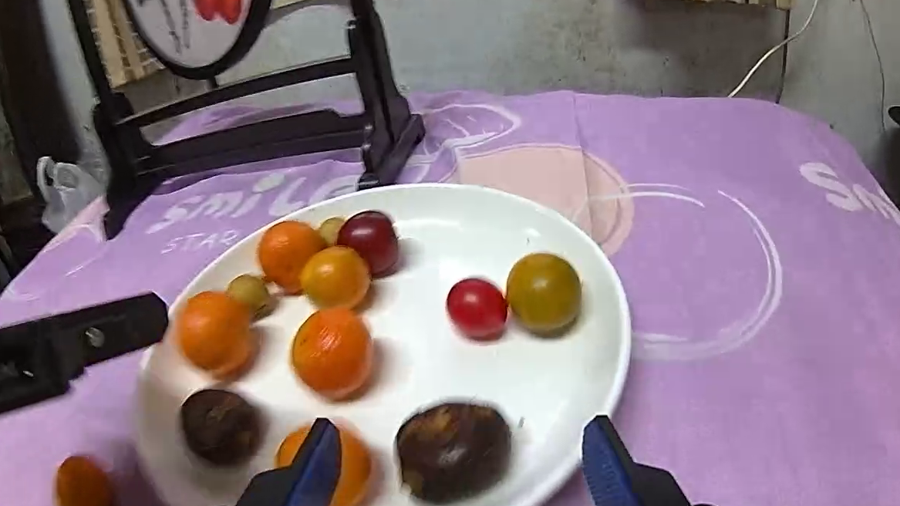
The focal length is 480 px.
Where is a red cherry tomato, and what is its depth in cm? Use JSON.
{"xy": [473, 305], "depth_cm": 22.9}
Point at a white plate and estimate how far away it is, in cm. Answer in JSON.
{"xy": [456, 231], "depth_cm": 30.0}
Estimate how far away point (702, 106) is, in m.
0.404
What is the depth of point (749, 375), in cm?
19.5
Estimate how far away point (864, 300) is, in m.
0.208
